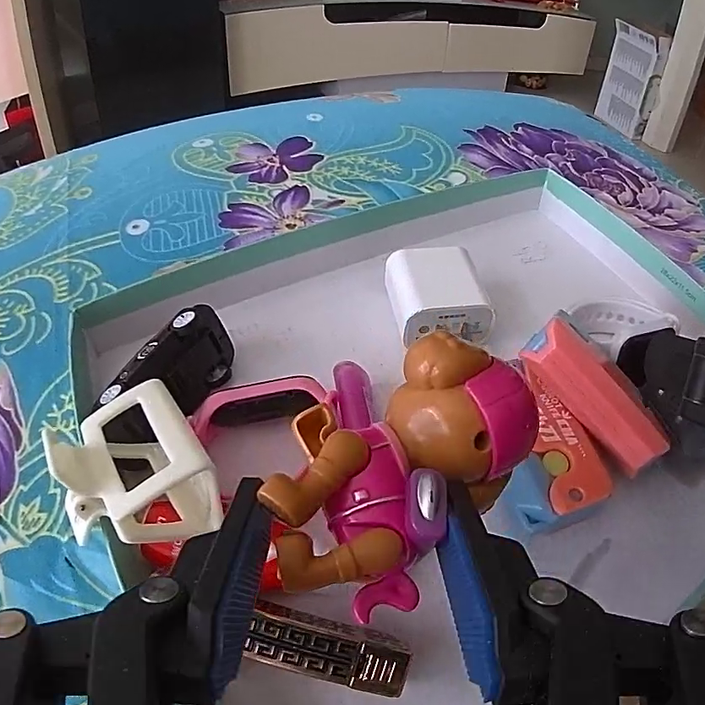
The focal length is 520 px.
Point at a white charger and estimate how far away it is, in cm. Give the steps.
Pixel: (439, 292)
Edges: (388, 297), (488, 296)
Span in the image = √((488 − 388)² + (297 − 296)²) = 100 px
Physical span ≈ 4.5 cm
Depth = focal length × physical span / span in the image = 520 × 4.5 / 100 = 23.4 cm
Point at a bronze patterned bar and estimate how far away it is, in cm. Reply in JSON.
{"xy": [328, 651], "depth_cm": 13.8}
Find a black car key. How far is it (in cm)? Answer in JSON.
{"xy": [177, 352], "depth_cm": 19.7}
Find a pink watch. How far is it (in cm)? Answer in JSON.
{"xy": [261, 401], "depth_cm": 19.4}
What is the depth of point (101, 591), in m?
0.159
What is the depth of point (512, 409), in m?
0.118
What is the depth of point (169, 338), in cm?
19.6
